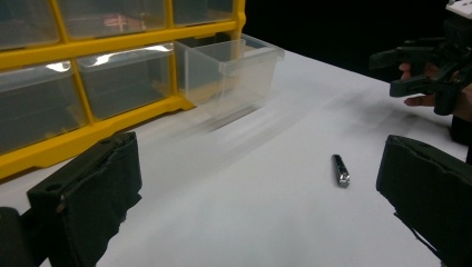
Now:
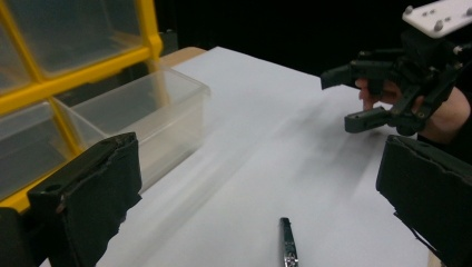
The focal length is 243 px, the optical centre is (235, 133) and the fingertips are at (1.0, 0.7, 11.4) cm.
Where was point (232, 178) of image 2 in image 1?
[290, 128]
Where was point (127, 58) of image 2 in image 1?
[220, 25]
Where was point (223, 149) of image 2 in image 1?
[281, 110]
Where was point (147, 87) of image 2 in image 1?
[227, 49]
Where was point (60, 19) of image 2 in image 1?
out of view
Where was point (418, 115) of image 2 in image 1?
[454, 80]
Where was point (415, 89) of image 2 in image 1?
[453, 64]
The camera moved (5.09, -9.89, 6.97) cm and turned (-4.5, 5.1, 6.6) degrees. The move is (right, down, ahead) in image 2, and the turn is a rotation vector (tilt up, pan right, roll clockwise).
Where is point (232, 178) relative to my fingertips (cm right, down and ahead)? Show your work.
In image 1: (290, 128)
Lens distortion: small
Without the rotation = (290, 128) rotated by (4.5, -5.1, -6.6) degrees = (266, 104)
Shift in y = 104 − 178 = -74 px
Pixels from centre = 104 − 133 = -29 px
Depth = (focal length × move down − pixels from centre × move ahead) / shift = (243 × (-9.89) − (-29) × 6.97) / (-74) = (-2403.27 − (-202.13)) / (-74) = -2201.14 / (-74) = 29.7 cm
Right of the camera = (x − centre x) × depth / focal length = (232 − 235) × 29.7 / 243 = -0.4 cm
Down from the camera = (y − centre y) × depth / focal length = (178 − 133) × 29.7 / 243 = 5.5 cm
Offset = (right, down, depth) − fingertips = (-0.4, 5.5, 29.7) − (1.0, 0.7, 11.4) = (-1.4, 4.8, 18.3) cm
Between the fingers? no
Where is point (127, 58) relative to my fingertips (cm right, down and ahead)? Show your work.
In image 1: (220, 25)
Lens distortion: small
Without the rotation = (220, 25) rotated by (4.5, -5.1, -6.6) degrees = (183, 4)
Shift in x = 183 − 127 = 56 px
Pixels from centre = 183 − 235 = -52 px
Depth = (focal length × move right − pixels from centre × move ahead) / shift = (243 × 5.09 − (-52) × 6.97) / 56 = (1236.87 − (-362.44)) / 56 = 1599.31 / 56 = 28.6 cm
Right of the camera ≈ -12.9 cm
Down from the camera ≈ -9.0 cm
Offset = (right, down, depth) − fingertips = (-12.9, -9.0, 28.6) − (1.0, 0.7, 11.4) = (-13.9, -9.7, 17.2) cm
Between the fingers? no
